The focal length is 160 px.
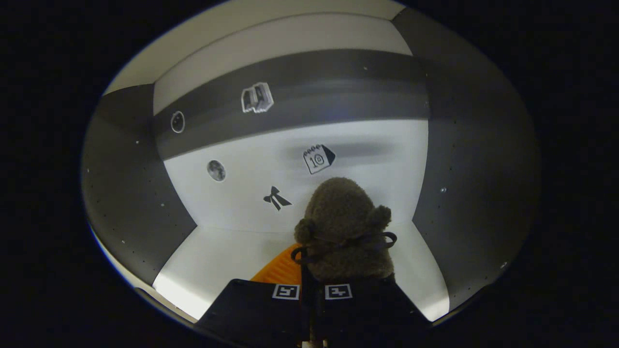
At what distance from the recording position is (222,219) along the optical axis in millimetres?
273

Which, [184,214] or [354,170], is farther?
[184,214]

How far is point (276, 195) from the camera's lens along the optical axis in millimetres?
233

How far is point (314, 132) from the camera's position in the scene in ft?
0.611

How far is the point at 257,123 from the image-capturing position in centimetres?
18.6

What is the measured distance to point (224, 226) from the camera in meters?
0.284

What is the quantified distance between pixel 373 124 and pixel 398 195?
5.06 inches

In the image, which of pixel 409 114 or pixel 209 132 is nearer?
pixel 409 114

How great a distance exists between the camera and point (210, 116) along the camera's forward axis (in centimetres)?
18.2

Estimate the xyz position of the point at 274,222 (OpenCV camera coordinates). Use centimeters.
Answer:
(-6.3, 9.1, 25.9)

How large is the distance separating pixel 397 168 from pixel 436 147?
6.9 cm

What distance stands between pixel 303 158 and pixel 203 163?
6.83 inches

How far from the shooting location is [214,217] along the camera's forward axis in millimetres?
274

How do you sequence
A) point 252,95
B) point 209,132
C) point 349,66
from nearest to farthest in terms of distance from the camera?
1. point 349,66
2. point 252,95
3. point 209,132

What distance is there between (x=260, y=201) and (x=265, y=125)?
0.136 m

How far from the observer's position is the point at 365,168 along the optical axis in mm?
201

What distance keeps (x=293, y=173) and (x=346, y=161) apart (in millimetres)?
75

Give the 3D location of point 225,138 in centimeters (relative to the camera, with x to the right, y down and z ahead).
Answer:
(-12.5, -6.5, 19.7)

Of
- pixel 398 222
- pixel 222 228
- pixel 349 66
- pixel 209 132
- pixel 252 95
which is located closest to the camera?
pixel 349 66

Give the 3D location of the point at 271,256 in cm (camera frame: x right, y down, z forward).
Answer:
(-6.4, 14.8, 21.7)

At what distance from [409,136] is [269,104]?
193 millimetres

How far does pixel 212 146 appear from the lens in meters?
0.204
